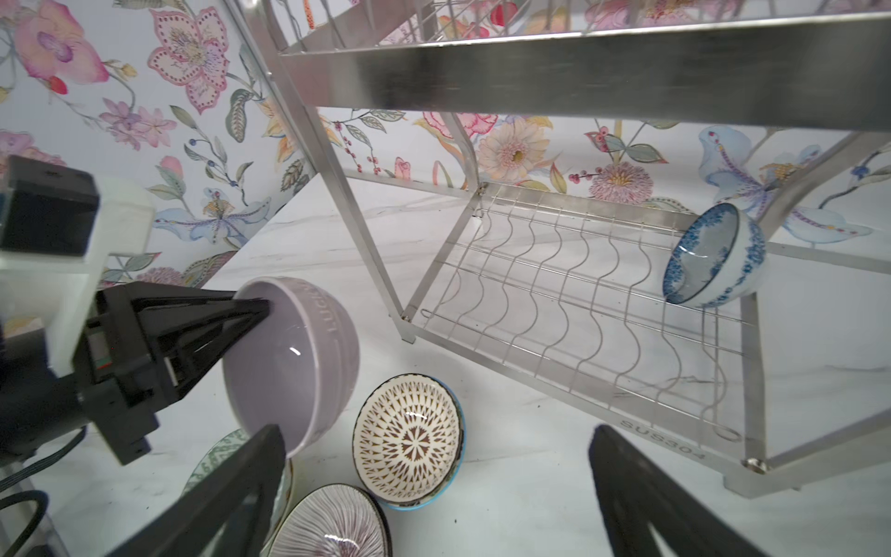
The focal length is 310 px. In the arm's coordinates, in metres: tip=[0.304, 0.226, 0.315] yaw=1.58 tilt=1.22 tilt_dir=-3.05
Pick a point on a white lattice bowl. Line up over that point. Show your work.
White lattice bowl: pixel (409, 422)
Spot straight below the gripper: (492, 529)
Gap right in the image ≈ -0.083 m
Gap up in the image ≈ 0.093 m
Image right, in the arm's axes = (cos(yaw), sin(yaw)) = (cos(1.58), sin(1.58)) = (-0.009, 1.000)
Image up, in the arm's axes = (-sin(yaw), cos(yaw)) = (-1.000, -0.009)
Move = gap right × image right + gap up × image up = -0.083 × (-0.009, 1.000) + 0.093 × (-1.000, -0.009) = (-0.092, -0.084) m
New position = tip + move = (0.304, 0.226) + (-0.092, -0.084) = (0.212, 0.142) m
Distance to move = √((-0.092)² + (-0.084)²) = 0.125 m
Already lined up (within 0.02 m)? 0.125 ≥ 0.02, so no
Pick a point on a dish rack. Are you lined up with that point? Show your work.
Dish rack: pixel (536, 294)
Spot straight below the gripper: (492, 529)
Gap right in the image ≈ 0.099 m
Gap up in the image ≈ 0.255 m
Image right, in the arm's axes = (cos(yaw), sin(yaw)) = (cos(1.58), sin(1.58)) = (-0.009, 1.000)
Image up, in the arm's axes = (-sin(yaw), cos(yaw)) = (-1.000, -0.009)
Move = gap right × image right + gap up × image up = 0.099 × (-0.009, 1.000) + 0.255 × (-1.000, -0.009) = (-0.256, 0.097) m
New position = tip + move = (0.304, 0.226) + (-0.256, 0.097) = (0.048, 0.323) m
Distance to move = √((-0.256)² + 0.097²) = 0.274 m
Lined up (within 0.02 m)? 0.274 ≥ 0.02, so no
